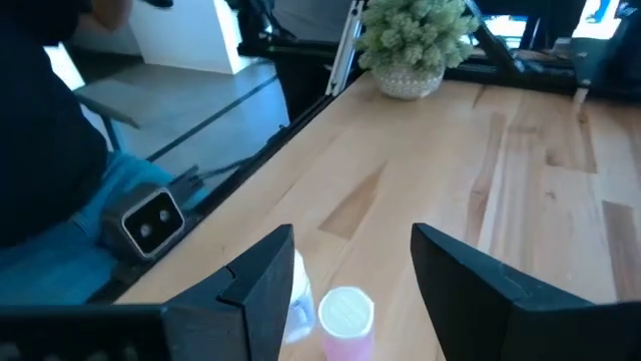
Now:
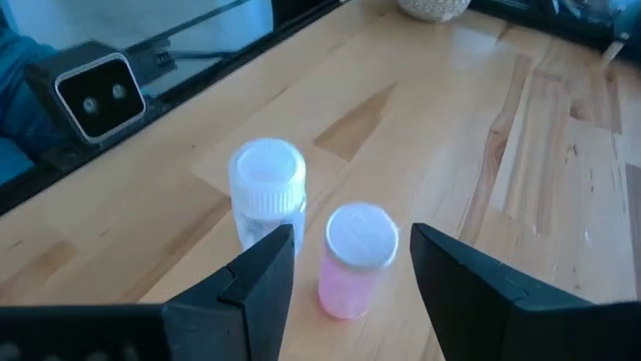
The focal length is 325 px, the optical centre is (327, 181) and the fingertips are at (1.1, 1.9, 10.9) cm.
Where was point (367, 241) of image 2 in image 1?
[350, 318]
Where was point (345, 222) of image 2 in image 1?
[332, 305]
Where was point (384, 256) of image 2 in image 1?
[363, 328]
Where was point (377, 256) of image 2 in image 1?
[358, 329]
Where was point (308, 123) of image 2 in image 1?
[314, 211]
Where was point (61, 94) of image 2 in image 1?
[126, 227]
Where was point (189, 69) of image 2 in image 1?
[214, 183]
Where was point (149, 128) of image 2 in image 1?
[188, 237]
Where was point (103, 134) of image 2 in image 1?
[155, 249]
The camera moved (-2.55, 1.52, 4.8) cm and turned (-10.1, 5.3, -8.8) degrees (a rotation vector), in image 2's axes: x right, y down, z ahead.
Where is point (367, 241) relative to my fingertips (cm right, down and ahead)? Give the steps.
In image 1: (350, 318)
Lens distortion: small
Without the rotation = (350, 318) rotated by (10.1, -5.3, 8.8) degrees = (304, 254)
Parallax in x = 304 - 367 = -63 px
Pixels from centre = 304 - 327 = -23 px
Depth = (focal length * move right - pixels from centre * move ahead) / parallax = (325 * (-2.55) - (-23) * 4.8) / (-63) = (-828.75 - (-110.4)) / (-63) = -718.35 / (-63) = 11.4 cm
Right of the camera = (x - centre x) * depth / focal length = (367 - 327) * 11.4 / 325 = 1.4 cm
Down from the camera = (y - centre y) * depth / focal length = (241 - 181) * 11.4 / 325 = 2.1 cm
From the fingertips = (right, down, depth) - fingertips = (1.4, 2.1, 11.4) - (1.1, 1.9, 10.9) = (0.3, 0.2, 0.5) cm
Between the fingers? yes
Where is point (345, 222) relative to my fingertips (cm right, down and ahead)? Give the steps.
In image 1: (332, 305)
Lens distortion: small
Without the rotation = (332, 305) rotated by (10.1, -5.3, 8.8) degrees = (288, 241)
Parallax in x = 288 - 345 = -57 px
Pixels from centre = 288 - 327 = -39 px
Depth = (focal length * move right - pixels from centre * move ahead) / parallax = (325 * (-2.55) - (-39) * 4.8) / (-57) = (-828.75 - (-187.2)) / (-57) = -641.55 / (-57) = 11.3 cm
Right of the camera = (x - centre x) * depth / focal length = (345 - 327) * 11.3 / 325 = 0.6 cm
Down from the camera = (y - centre y) * depth / focal length = (222 - 181) * 11.3 / 325 = 1.4 cm
From the fingertips = (right, down, depth) - fingertips = (0.6, 1.4, 11.3) - (1.1, 1.9, 10.9) = (-0.5, -0.5, 0.4) cm
Between the fingers? maybe
